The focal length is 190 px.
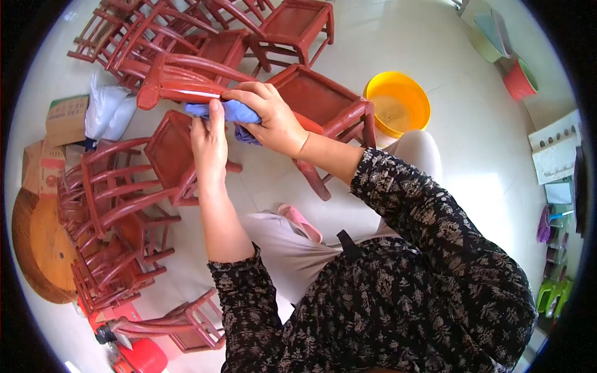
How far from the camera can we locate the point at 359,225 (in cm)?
82.0

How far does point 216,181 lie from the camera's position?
25.8 cm

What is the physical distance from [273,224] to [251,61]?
2.858ft

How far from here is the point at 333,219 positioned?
85.9cm

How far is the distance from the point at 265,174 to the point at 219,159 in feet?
2.196

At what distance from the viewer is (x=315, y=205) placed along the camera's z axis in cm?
87.8

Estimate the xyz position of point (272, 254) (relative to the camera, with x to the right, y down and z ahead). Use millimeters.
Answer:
(-54, 148, 406)

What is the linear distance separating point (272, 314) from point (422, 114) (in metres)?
0.835

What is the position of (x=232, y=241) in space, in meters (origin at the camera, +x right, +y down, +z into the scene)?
(-0.102, 0.084, 0.283)

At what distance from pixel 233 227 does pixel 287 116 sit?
0.190m

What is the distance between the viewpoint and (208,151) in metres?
0.239

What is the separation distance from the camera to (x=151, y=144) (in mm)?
708

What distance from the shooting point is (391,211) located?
27.1 centimetres

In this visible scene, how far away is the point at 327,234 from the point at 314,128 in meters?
0.585

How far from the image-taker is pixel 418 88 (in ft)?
1.761

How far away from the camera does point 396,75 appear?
1.788 ft

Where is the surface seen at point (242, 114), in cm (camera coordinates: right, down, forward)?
(-7.4, -10.1, 24.2)
